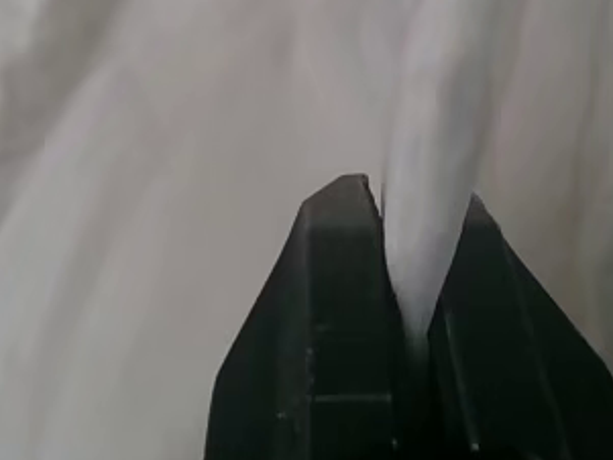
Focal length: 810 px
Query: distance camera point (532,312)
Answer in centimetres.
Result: It's about 6.7 centimetres away.
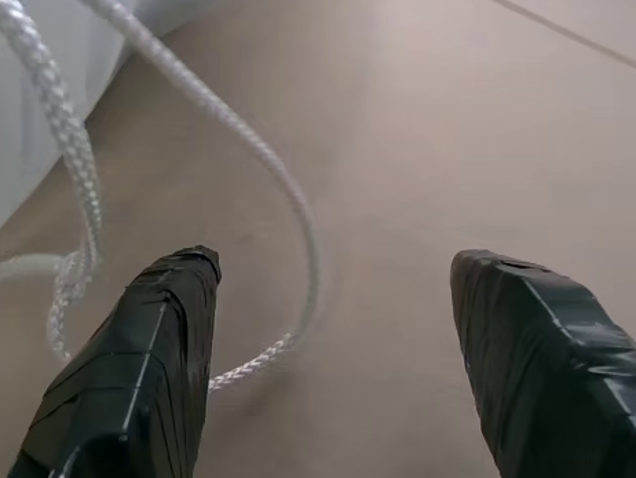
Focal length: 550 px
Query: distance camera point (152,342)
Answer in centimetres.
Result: It's about 6.5 centimetres away.
